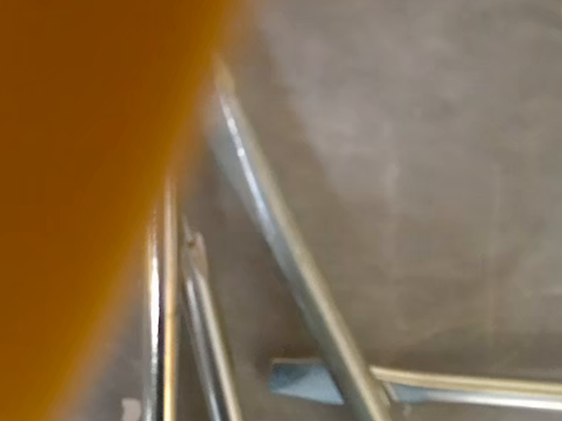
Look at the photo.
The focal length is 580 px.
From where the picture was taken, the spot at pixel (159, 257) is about 74 mm away.
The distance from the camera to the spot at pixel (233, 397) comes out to 80 mm.
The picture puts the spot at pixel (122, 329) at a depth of 74 mm.
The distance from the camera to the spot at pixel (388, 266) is 84 mm.
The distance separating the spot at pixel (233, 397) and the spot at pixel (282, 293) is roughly 15 mm.
